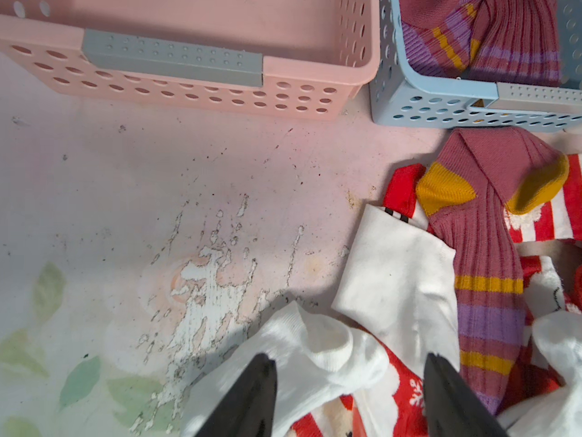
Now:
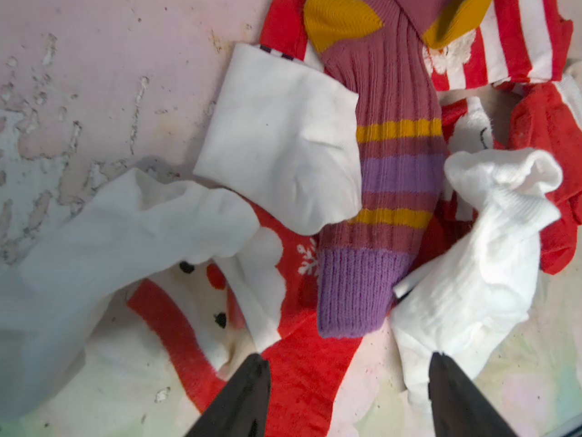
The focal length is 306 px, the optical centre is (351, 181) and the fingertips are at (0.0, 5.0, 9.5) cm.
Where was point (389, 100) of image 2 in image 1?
[481, 259]
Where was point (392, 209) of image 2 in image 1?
[483, 354]
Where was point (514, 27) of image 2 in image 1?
[577, 197]
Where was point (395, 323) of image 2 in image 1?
out of view
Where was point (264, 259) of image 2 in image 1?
[384, 389]
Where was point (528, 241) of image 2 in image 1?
out of view
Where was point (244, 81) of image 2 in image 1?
[374, 237]
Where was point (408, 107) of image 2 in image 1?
[496, 267]
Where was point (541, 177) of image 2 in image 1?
out of view
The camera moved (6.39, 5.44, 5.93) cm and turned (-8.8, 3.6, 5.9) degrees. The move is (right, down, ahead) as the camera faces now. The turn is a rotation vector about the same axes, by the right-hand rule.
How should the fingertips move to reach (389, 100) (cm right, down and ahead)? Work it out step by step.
In image 1: (481, 259)
Lens distortion: small, but non-square pixels can throw off triangulation
Estimated depth: about 18.4 cm
Right of the camera: about 2.3 cm
Down from the camera: about -4.6 cm
Offset = (right, down, depth) - fingertips = (2.3, -4.6, 18.4) - (0.0, 5.0, 9.5) = (2.3, -9.6, 8.9) cm
Between the fingers? no
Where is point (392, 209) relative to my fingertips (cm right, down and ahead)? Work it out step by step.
In image 1: (483, 354)
Lens distortion: small
Without the rotation = (483, 354) rotated by (8.8, -3.6, -5.9) degrees = (466, 281)
Disparity in x = 466 - 392 = 74 px
Pixels from centre = 466 - 351 = 115 px
Depth = (focal length * move right - pixels from centre * move ahead) / disparity = (306 * 6.39 - 115 * 5.93) / 74 = (1955.34 - 681.95) / 74 = 1273.39 / 74 = 17.2 cm
Right of the camera: about 2.3 cm
Down from the camera: about 1.4 cm
Offset = (right, down, depth) - fingertips = (2.3, 1.4, 17.2) - (0.0, 5.0, 9.5) = (2.3, -3.6, 7.7) cm
Between the fingers? no
